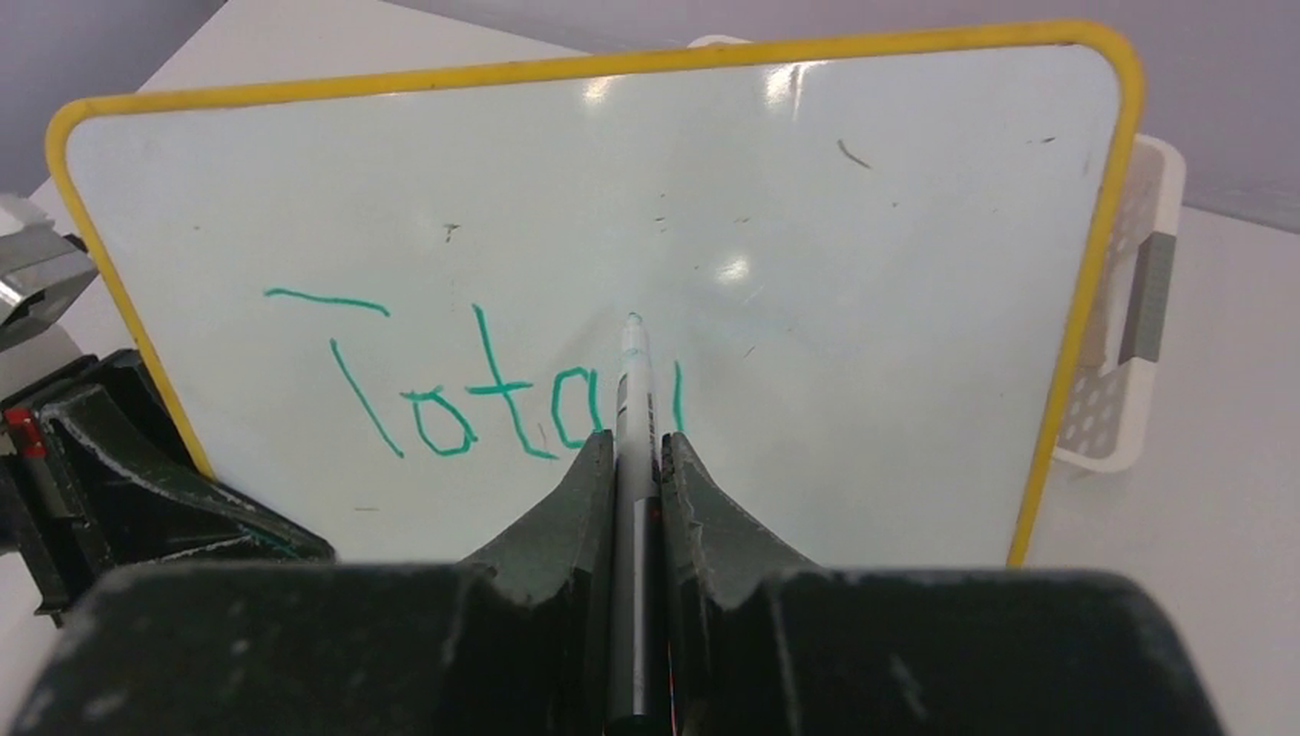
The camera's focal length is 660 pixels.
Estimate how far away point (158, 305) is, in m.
0.24
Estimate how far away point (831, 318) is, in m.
0.22
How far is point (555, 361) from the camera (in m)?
0.24
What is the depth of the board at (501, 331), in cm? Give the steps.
Real size: about 34.3 cm
Opposite edges: (146, 358), (1094, 287)
Size in pixels = sqrt((1094 - 146)^2 + (358 - 287)^2) = 951 px
Depth = focal length * real size / size in pixels = 660 * 34.3 / 951 = 23.8 cm
